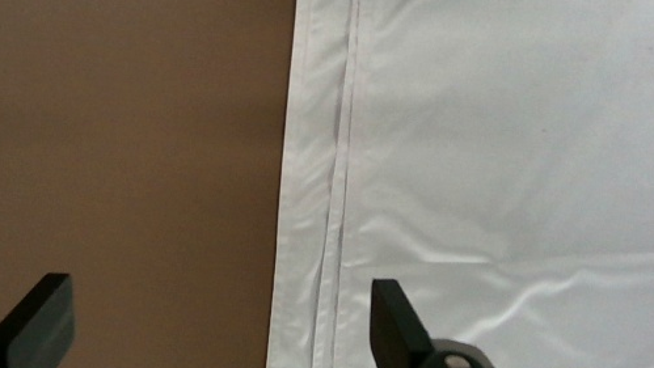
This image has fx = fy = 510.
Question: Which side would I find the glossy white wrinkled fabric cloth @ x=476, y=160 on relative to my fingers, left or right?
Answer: Right

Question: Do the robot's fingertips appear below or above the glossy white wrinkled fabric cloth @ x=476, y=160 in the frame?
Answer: Below

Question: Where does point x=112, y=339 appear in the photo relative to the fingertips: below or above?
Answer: Below

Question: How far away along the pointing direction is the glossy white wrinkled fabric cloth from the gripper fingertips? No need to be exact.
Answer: 25 centimeters

